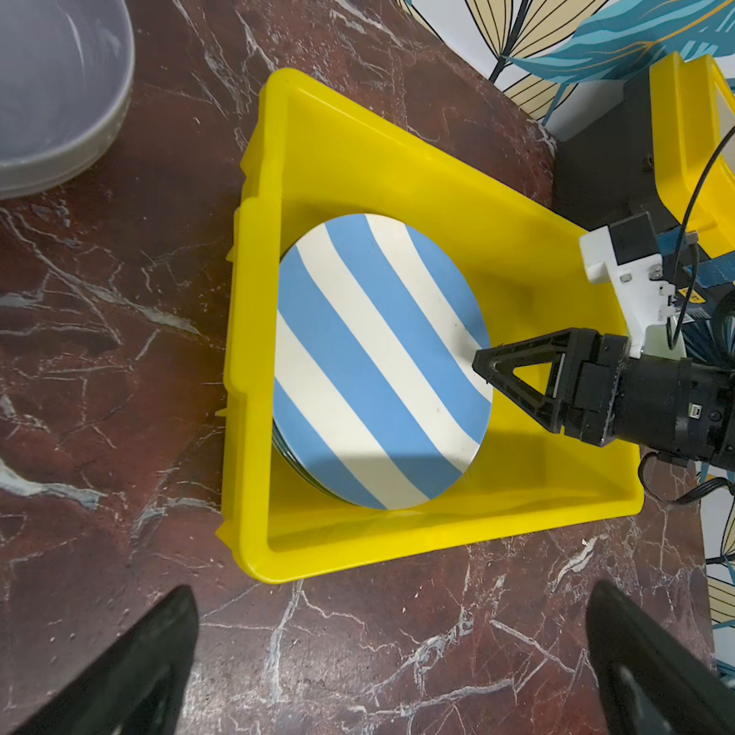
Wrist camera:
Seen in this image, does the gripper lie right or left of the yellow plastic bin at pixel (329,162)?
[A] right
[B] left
A
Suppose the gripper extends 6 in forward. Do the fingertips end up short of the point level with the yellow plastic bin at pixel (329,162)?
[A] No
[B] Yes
B
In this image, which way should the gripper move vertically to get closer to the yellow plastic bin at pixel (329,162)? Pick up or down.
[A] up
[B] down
A
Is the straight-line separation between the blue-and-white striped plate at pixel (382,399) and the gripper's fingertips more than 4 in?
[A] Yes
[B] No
A
